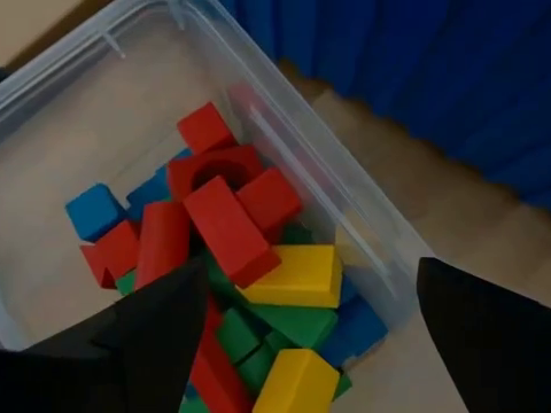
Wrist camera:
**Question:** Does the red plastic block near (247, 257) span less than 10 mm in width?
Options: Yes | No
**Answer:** No

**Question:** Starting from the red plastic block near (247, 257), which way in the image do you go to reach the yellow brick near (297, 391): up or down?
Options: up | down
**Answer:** down

